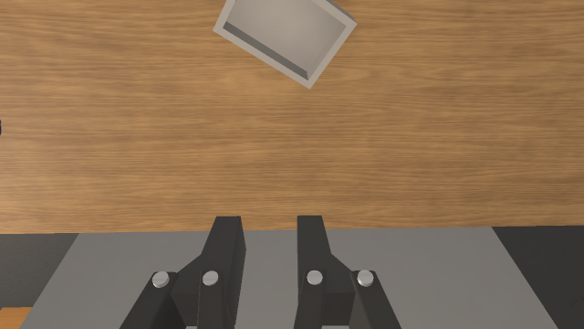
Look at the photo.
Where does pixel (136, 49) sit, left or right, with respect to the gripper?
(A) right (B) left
B
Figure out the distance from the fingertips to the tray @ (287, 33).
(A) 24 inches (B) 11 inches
B
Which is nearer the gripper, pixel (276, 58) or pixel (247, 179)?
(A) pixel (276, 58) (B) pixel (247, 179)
A
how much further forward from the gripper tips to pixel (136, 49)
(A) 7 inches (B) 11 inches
B
